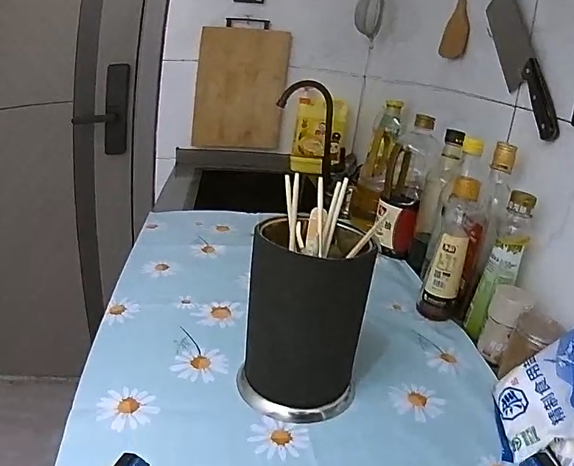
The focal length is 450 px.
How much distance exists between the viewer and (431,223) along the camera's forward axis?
2.324 feet

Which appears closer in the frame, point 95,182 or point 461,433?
point 461,433

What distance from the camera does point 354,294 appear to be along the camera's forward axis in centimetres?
37.1

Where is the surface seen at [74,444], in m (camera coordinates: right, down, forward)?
(-0.192, 0.172, 0.336)

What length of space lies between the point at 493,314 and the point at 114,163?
1.206 metres

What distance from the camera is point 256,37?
48.91 inches

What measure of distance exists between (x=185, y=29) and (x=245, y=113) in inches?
12.53

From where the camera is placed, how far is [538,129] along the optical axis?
54.1 cm

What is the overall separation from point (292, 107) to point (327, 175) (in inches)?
9.78

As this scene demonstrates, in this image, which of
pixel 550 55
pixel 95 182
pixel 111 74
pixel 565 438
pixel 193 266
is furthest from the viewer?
pixel 95 182

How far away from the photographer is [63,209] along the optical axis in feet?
4.524

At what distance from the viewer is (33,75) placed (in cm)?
121.2

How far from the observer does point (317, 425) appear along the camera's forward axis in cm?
39.1

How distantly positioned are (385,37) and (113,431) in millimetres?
1163

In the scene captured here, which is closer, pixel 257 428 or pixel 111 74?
pixel 257 428

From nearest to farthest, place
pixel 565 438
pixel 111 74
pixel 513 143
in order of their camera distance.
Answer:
pixel 565 438
pixel 513 143
pixel 111 74

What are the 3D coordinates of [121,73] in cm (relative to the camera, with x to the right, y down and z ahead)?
(-49.4, -49.6, 125.0)

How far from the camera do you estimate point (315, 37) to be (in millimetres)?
1273

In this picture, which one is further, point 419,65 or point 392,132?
point 419,65

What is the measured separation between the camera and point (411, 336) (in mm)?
555

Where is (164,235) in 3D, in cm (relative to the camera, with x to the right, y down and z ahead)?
(-21.7, -0.2, 79.5)

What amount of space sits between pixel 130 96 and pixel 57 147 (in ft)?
0.924

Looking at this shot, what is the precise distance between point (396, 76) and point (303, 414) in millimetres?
921
